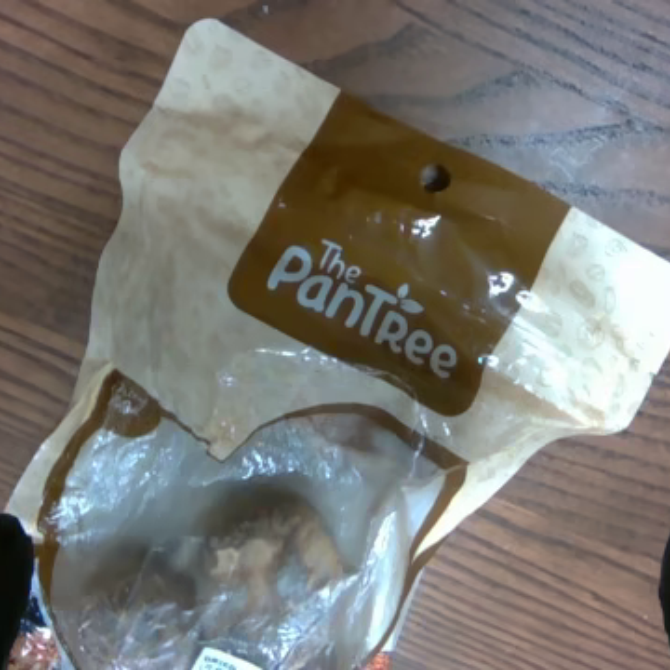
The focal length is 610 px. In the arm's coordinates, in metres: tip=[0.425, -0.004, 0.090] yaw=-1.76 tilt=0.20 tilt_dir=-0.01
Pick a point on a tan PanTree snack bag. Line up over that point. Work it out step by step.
Tan PanTree snack bag: pixel (376, 322)
Spot straight below the gripper: (344, 399)
Gap right in the picture: about 0.008 m
Gap up in the picture: about 0.021 m
Picture right, in the arm's axes = (cos(yaw), sin(yaw)) = (cos(-1.76), sin(-1.76)) = (-0.188, -0.982)
Picture up, in the arm's axes = (-sin(yaw), cos(yaw)) = (0.982, -0.188)
Move = gap right * picture right + gap up * picture up = 0.008 * (-0.188, -0.982) + 0.021 * (0.982, -0.188) = (0.019, -0.012) m
New position = tip + move = (0.425, -0.004) + (0.019, -0.012) = (0.444, -0.016) m
Length of the move = sqrt(0.019^2 + (-0.012)^2) = 0.022 m
Lined up before the move (within 0.02 m)? 0.022 >= 0.02, so no
